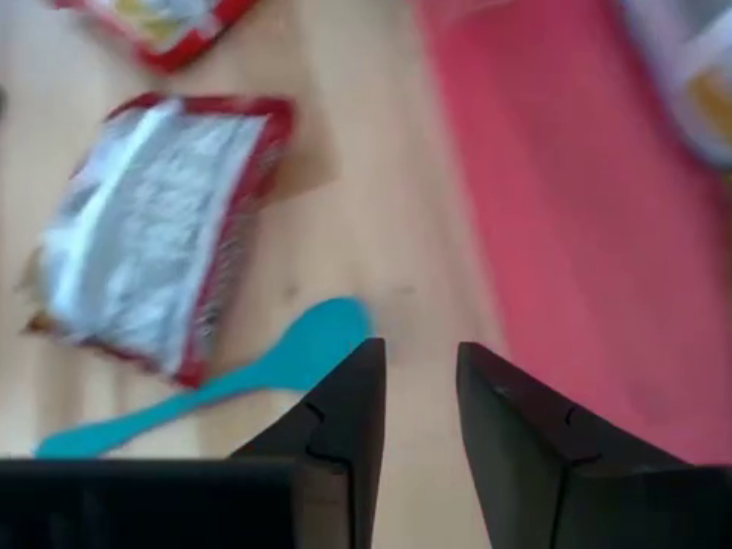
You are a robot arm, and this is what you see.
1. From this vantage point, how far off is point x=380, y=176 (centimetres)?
24.2 cm
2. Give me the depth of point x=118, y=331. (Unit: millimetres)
218 mm
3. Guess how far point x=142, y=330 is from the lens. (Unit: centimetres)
21.6 cm
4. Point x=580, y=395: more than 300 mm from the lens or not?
no
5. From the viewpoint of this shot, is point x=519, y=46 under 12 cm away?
no
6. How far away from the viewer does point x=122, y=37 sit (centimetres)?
28.3 cm
